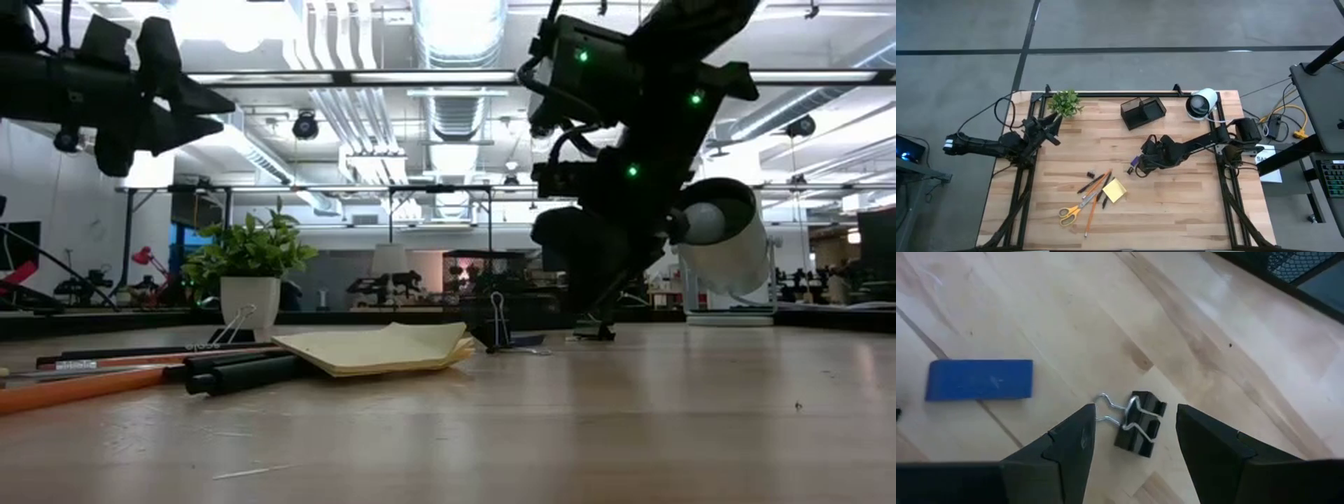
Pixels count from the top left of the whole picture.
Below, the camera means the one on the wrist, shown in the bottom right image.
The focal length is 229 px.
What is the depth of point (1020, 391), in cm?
11.6
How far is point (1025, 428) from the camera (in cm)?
11.9
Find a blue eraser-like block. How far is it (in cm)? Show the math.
Location: (980, 379)
Opposite edges: (979, 360), (979, 399)
Span in pixels = 399 - 360 = 39 px
Real span ≈ 2.0 cm
Distance = focal length * real span / span in pixels = 229 * 2.0 / 39 = 11.7 cm
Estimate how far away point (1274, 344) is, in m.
0.166
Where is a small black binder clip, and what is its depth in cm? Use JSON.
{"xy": [1137, 430], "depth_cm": 12.3}
